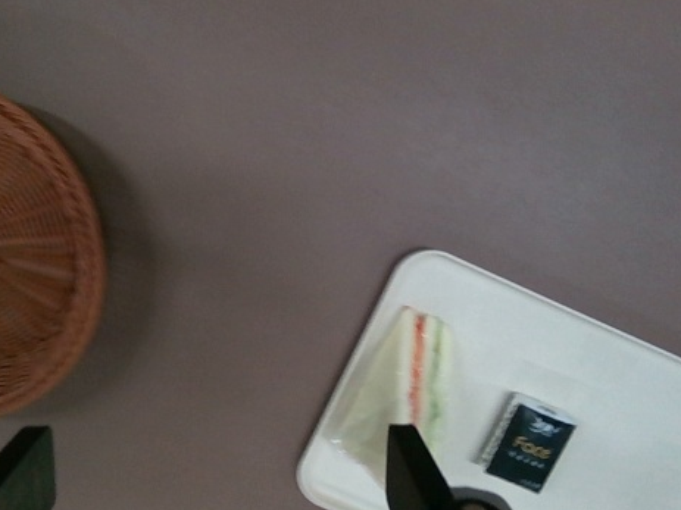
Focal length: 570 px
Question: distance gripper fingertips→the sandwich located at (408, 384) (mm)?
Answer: Measured at the fingertips, my distance to the sandwich located at (408, 384) is 375 millimetres.

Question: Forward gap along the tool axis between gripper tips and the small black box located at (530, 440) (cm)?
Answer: Ignoring sideways offset, the small black box located at (530, 440) is ahead of the fingertips along the gripper's pointing direction by 29.1 centimetres.

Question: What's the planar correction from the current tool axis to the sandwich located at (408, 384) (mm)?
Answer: To center the sandwich located at (408, 384) on the tool axis, the gripper moves 117 millimetres to the right and 132 millimetres down.

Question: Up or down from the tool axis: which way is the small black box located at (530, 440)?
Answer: In the gripper's own frame, pointing straight at the small black box located at (530, 440) requires the gripper to move down.

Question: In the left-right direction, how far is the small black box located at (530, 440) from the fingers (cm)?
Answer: The left/right displacement of the small black box located at (530, 440) relative to the tool tip is 21.3 centimetres to the right.

